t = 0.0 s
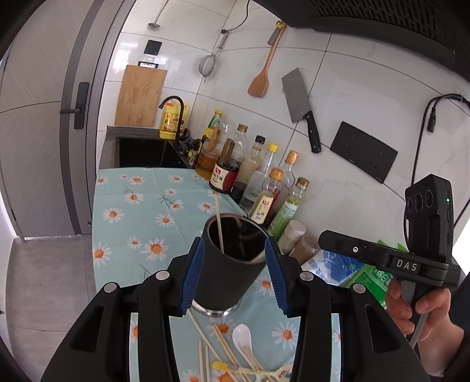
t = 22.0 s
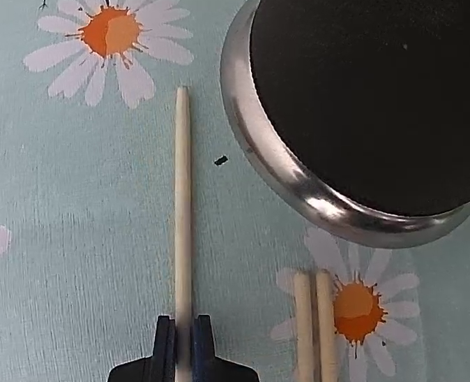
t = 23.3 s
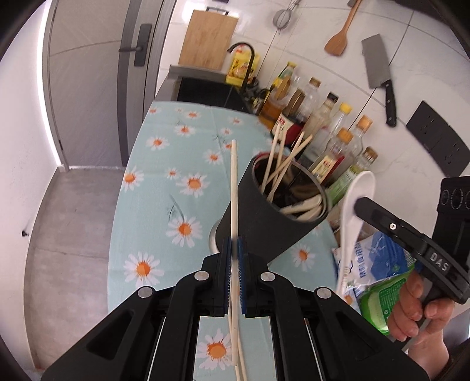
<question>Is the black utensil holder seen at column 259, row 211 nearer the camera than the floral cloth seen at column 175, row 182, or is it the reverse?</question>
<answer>The black utensil holder</answer>
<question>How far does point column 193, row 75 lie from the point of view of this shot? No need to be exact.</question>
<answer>83 cm</answer>
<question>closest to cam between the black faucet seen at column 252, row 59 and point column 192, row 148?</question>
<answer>Point column 192, row 148</answer>
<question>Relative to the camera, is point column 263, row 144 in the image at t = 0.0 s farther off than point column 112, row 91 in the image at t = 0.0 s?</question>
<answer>No</answer>
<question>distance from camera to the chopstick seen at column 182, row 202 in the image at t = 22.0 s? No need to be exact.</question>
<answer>14 cm</answer>
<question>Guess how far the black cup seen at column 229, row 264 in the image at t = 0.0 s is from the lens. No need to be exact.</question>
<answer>21 cm</answer>
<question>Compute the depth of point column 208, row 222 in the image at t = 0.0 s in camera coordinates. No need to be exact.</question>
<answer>26 cm</answer>
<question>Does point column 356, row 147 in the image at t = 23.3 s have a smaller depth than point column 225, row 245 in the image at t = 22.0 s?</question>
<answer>No</answer>
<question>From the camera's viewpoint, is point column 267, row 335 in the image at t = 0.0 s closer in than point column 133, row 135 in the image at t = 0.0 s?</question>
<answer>Yes</answer>
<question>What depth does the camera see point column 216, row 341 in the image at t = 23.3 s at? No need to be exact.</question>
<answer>19 cm</answer>
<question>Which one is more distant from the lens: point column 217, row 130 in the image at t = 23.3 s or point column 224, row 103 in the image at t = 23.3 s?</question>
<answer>Point column 224, row 103 in the image at t = 23.3 s</answer>
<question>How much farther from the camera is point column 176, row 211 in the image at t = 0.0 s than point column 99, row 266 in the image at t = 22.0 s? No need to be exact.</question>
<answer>37 cm</answer>
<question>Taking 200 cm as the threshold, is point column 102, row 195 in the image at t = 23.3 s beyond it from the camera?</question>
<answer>No</answer>
